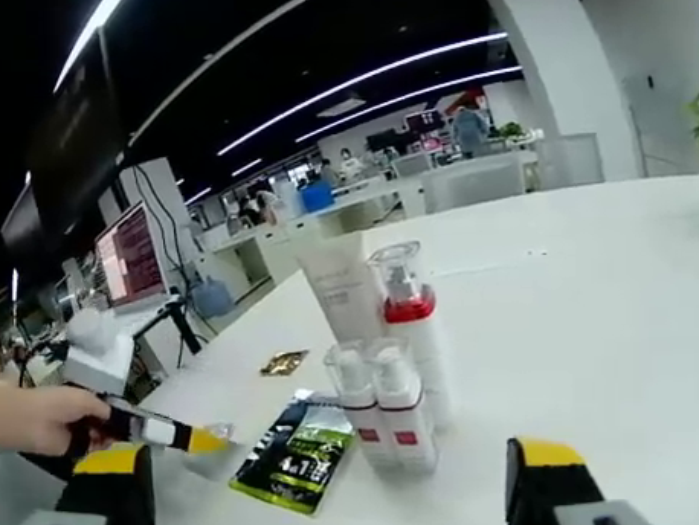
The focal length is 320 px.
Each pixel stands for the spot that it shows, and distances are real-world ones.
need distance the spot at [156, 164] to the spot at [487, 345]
around 468.1 centimetres
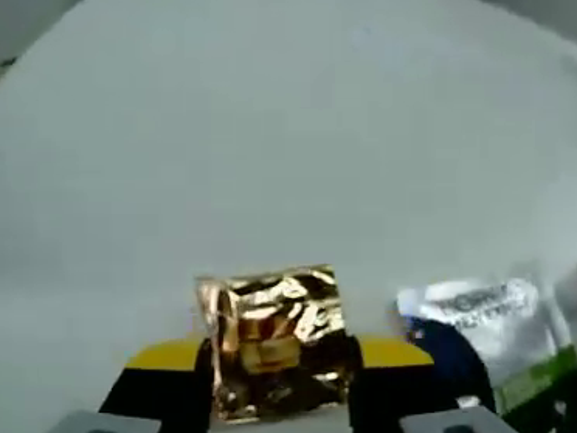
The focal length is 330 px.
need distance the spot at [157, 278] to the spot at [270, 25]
around 33.2 centimetres
